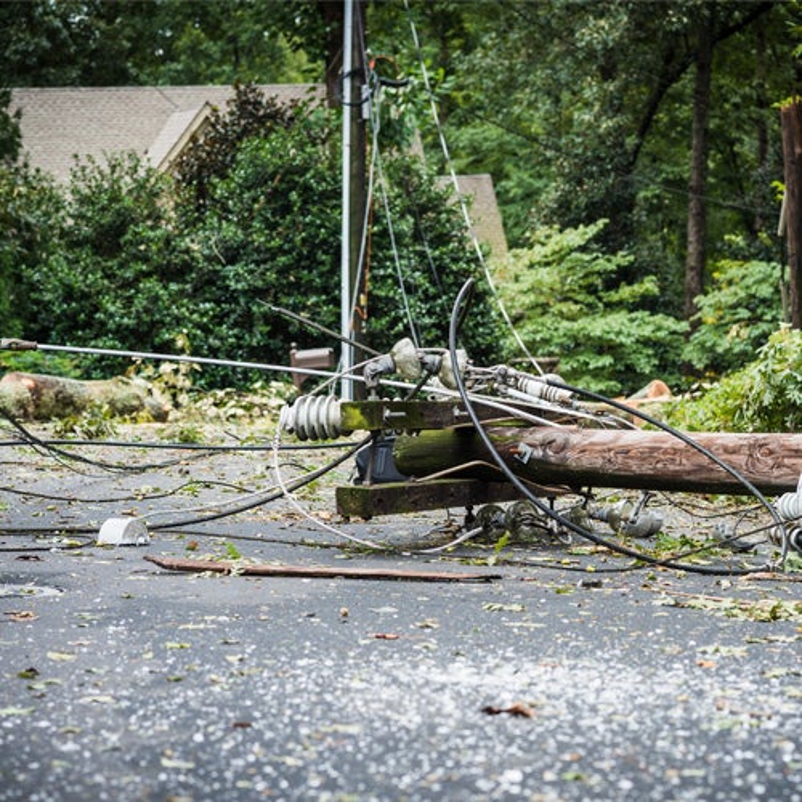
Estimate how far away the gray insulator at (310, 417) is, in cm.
652.0
